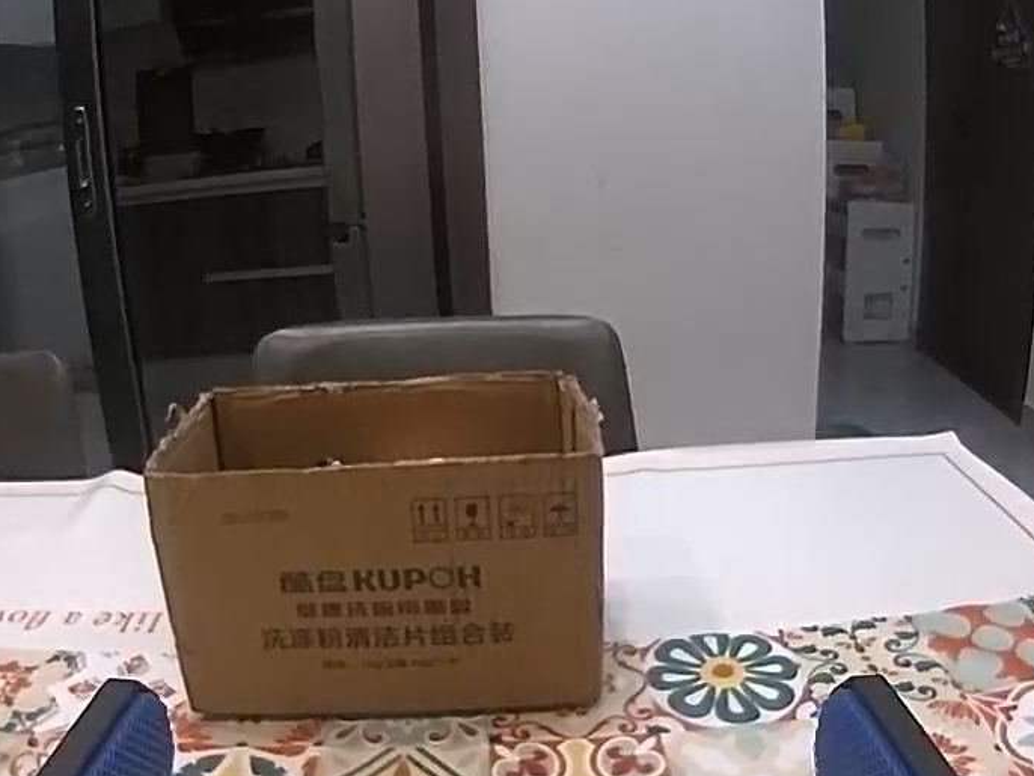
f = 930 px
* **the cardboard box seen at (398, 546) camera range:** 45.7 cm
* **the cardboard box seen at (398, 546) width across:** 22.7 cm
